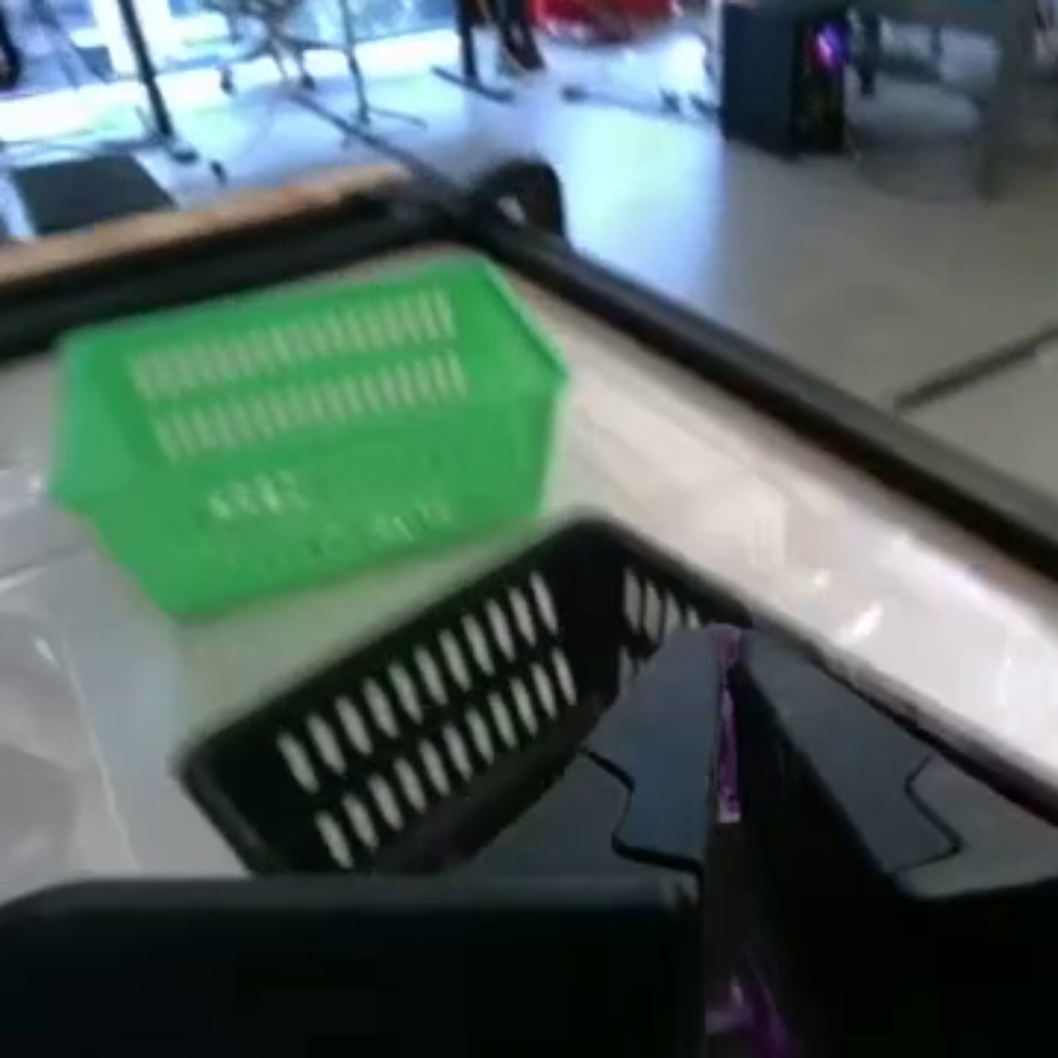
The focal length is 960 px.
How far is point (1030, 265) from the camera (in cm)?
256.8
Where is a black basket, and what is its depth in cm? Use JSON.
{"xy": [380, 768], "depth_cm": 21.5}
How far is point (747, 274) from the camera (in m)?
2.578
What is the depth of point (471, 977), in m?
0.034
